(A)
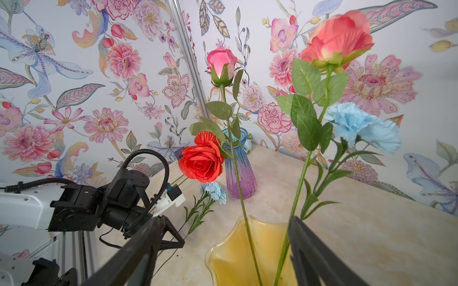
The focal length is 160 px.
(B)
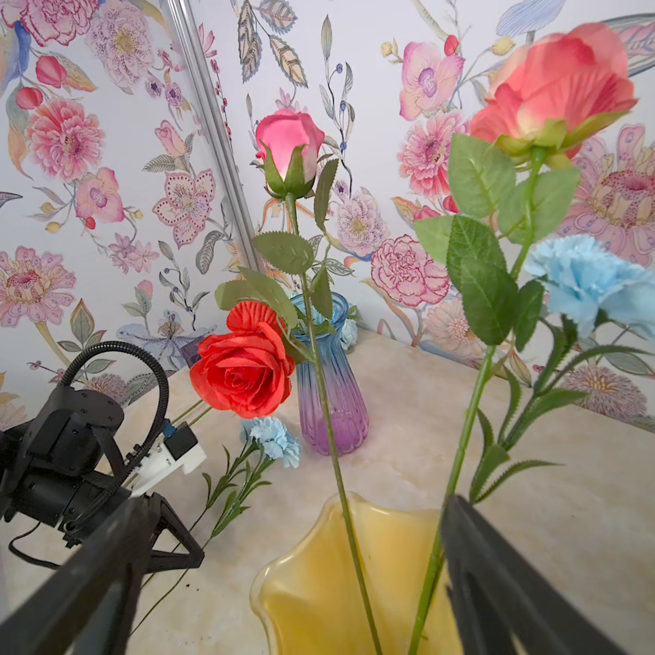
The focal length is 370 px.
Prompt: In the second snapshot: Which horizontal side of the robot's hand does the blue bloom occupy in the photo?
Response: Right

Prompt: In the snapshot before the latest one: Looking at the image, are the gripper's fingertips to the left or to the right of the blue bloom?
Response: Left

